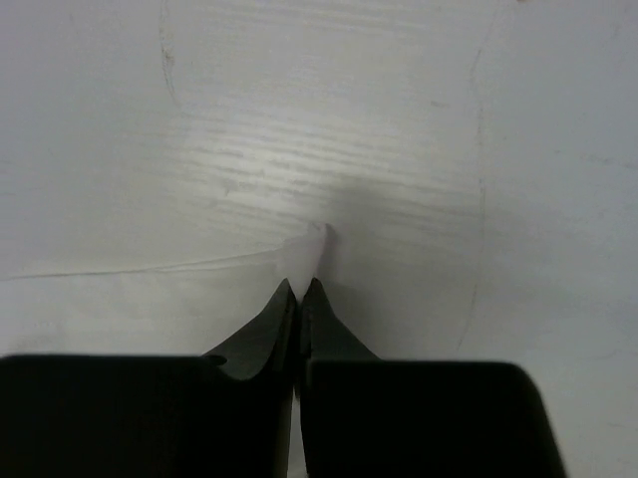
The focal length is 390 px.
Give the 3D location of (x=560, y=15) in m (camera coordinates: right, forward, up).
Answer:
(0.086, 0.137, 0.081)

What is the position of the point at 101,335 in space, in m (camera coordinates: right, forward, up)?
(-0.088, 0.156, -0.036)

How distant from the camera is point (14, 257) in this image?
0.15m

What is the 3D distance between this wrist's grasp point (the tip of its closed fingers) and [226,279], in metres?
0.03

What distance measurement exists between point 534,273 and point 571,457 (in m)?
0.07

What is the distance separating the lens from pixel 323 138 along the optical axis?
0.476 ft

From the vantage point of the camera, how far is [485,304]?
147 mm

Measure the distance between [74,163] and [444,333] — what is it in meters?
0.16

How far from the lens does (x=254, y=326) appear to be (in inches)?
3.79

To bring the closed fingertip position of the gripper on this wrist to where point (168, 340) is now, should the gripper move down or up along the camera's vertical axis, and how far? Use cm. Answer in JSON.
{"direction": "down", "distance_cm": 2.1}

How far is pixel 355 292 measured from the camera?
149 millimetres

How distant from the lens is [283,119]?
0.14 metres

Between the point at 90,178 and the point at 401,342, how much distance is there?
5.37 inches

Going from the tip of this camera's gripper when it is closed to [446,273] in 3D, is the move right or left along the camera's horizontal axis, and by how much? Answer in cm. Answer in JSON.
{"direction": "right", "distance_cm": 5.4}

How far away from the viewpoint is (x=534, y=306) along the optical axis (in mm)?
146

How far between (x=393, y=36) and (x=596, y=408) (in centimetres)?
16.0

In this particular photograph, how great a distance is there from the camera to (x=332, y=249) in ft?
0.49

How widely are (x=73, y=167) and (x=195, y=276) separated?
0.210 ft

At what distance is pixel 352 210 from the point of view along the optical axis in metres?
0.15

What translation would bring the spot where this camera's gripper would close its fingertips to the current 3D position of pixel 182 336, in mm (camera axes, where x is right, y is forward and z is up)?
(-48, 5, -20)

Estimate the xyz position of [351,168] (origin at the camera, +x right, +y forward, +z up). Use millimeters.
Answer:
(12, 145, 28)

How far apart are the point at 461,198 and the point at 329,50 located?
2.87 inches
